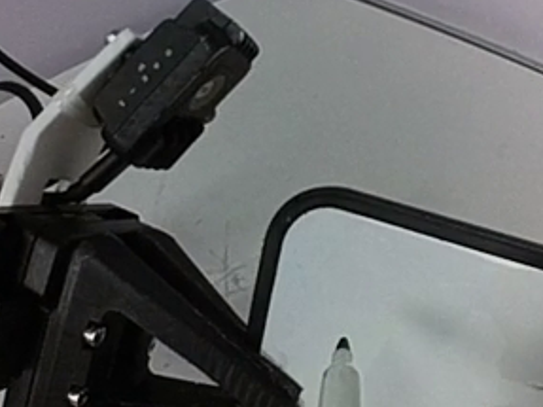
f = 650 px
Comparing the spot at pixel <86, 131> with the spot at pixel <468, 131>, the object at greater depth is the spot at pixel <468, 131>.
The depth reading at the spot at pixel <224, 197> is 474 millimeters.
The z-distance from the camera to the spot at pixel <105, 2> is 663 millimeters.
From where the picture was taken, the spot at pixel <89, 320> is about 177 millimeters away.
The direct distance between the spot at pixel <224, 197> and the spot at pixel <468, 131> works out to 204 millimeters.
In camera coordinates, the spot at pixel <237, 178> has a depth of 489 millimeters.
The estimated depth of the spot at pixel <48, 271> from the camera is 169 millimeters.
